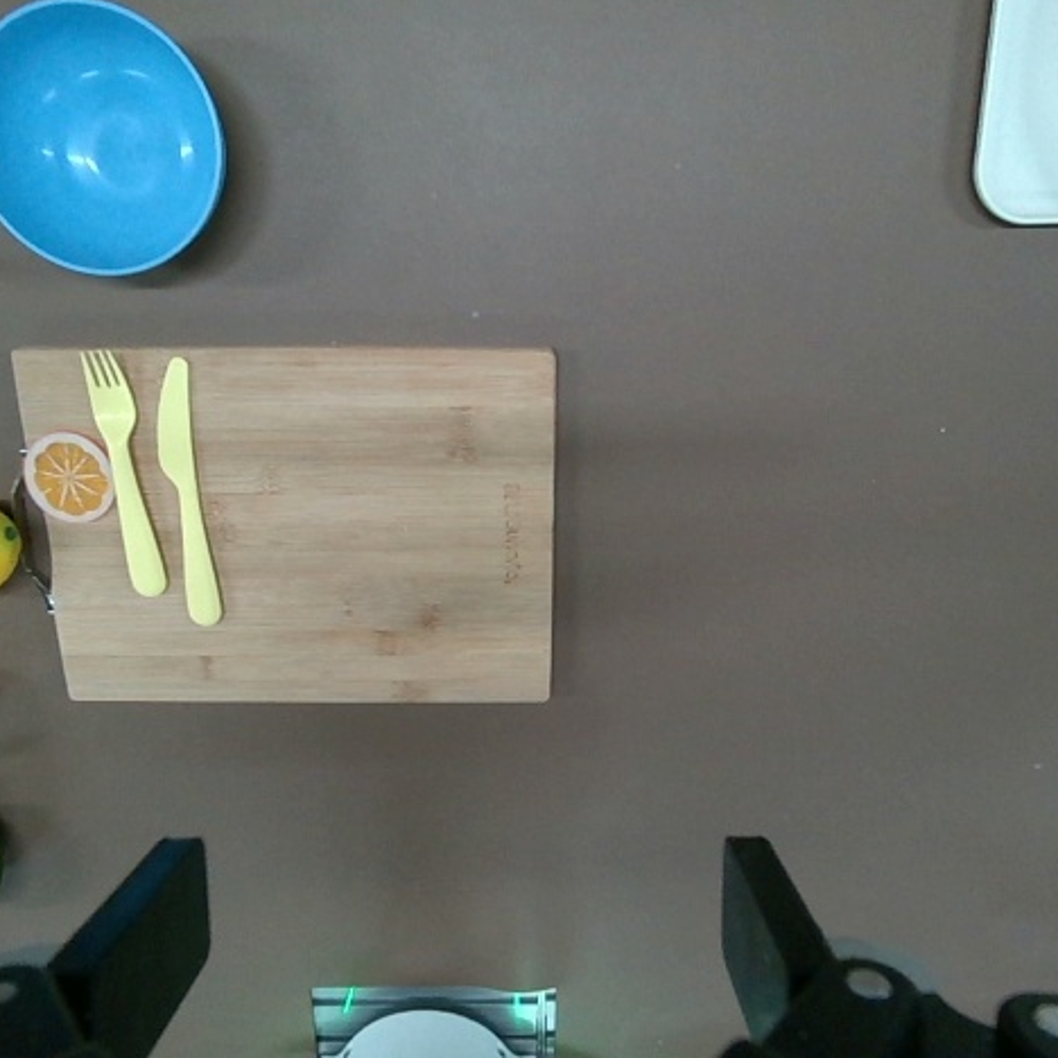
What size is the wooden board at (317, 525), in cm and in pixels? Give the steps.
Real size ~ 32.2 cm
Endpoints: (48, 525), (552, 525)
Size in the image = 552 - 48 = 504 px
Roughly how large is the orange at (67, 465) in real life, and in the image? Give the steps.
Real size ~ 5.6 cm
Endpoints: (67, 432), (67, 521)
Size in the image = 521 - 432 = 89 px
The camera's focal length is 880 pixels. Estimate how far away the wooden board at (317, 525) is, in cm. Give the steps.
Distance = focal length * real size / size in the image = 880 * 32.2 / 504 = 56.2 cm
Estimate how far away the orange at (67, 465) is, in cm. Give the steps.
Distance = focal length * real size / size in the image = 880 * 5.6 / 89 = 55.4 cm
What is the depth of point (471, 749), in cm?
62.3
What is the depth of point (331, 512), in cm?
55.9
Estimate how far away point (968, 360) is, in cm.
54.8
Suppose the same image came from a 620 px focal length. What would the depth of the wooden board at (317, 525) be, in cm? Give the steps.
Distance = focal length * real size / size in the image = 620 * 32.2 / 504 = 39.6 cm
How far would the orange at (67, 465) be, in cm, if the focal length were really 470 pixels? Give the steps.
Distance = focal length * real size / size in the image = 470 * 5.6 / 89 = 29.6 cm
